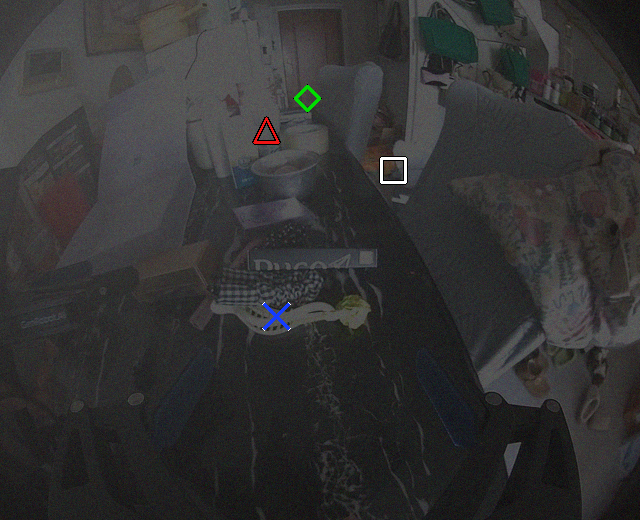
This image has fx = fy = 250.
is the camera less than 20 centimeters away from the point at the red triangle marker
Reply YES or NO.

NO

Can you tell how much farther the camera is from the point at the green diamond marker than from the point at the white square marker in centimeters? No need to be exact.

135 centimeters more distance.

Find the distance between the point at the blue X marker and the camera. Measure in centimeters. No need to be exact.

Maybe 20 centimeters.

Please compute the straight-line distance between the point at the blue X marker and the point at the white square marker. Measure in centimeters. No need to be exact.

Around 193 centimeters.

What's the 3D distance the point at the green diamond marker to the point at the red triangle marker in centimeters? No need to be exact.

It's about 363 centimeters.

